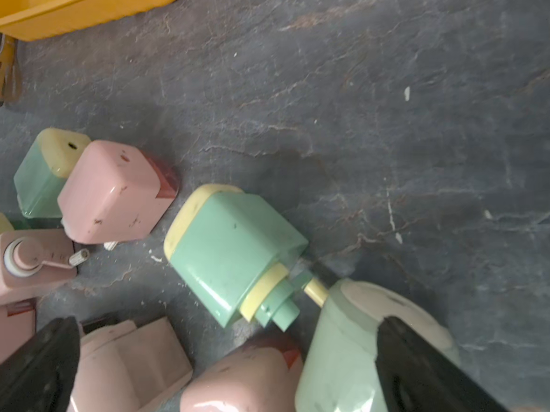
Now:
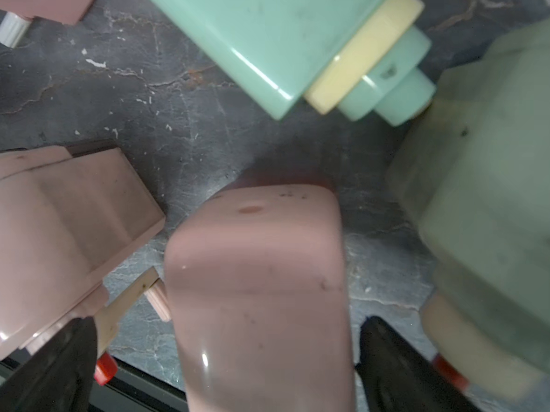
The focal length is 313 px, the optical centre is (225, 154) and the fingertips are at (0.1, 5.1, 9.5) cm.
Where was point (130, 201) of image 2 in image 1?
[169, 358]
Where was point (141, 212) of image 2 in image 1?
[175, 366]
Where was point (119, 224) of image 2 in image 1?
[159, 375]
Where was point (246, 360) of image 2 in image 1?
out of view
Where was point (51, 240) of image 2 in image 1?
[121, 386]
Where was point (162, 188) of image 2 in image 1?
[191, 347]
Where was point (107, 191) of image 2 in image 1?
[155, 351]
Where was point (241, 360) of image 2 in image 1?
out of view
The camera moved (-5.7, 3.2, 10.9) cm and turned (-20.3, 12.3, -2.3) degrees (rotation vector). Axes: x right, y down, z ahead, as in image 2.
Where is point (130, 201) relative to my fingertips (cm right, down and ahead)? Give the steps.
In image 1: (169, 358)
Lens distortion: small, but non-square pixels can throw off triangulation
Estimated depth ~ 15.8 cm
Right of the camera ~ -4.8 cm
Down from the camera ~ 2.2 cm
From the fingertips = (right, down, depth) - fingertips = (-4.8, 2.2, 15.8) - (0.1, 5.1, 9.5) = (-4.9, -2.9, 6.3) cm
Between the fingers? no
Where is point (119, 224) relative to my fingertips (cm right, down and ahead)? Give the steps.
In image 1: (159, 375)
Lens distortion: small
Without the rotation = (159, 375) rotated by (20.3, -12.3, 2.3) degrees = (95, 242)
Parallax in x = 95 - 119 = -24 px
Pixels from centre = 95 - 225 = -130 px
Depth = (focal length * move right - pixels from centre * move ahead) / parallax = (313 * (-5.7) - (-130) * 10.9) / (-24) = (-1784.1 - (-1417)) / (-24) = -367.1 / (-24) = 15.3 cm
Right of the camera ~ -5.2 cm
Down from the camera ~ 3.2 cm
From the fingertips = (right, down, depth) - fingertips = (-5.2, 3.2, 15.3) - (0.1, 5.1, 9.5) = (-5.3, -1.9, 5.8) cm
Between the fingers? no
